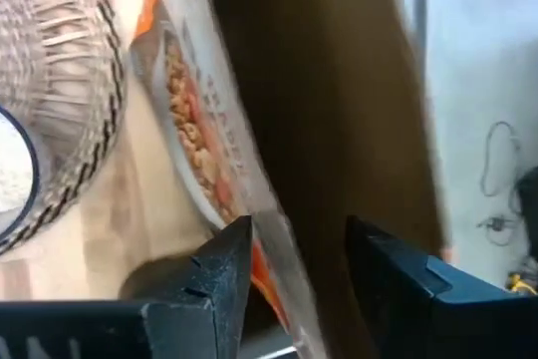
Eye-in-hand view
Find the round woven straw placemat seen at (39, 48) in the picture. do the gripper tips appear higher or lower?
lower
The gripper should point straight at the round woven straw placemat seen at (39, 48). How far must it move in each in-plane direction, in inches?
8.5 in to the left and 2.6 in up
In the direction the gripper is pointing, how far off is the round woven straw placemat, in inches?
8.0 in
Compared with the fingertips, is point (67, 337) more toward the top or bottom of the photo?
bottom
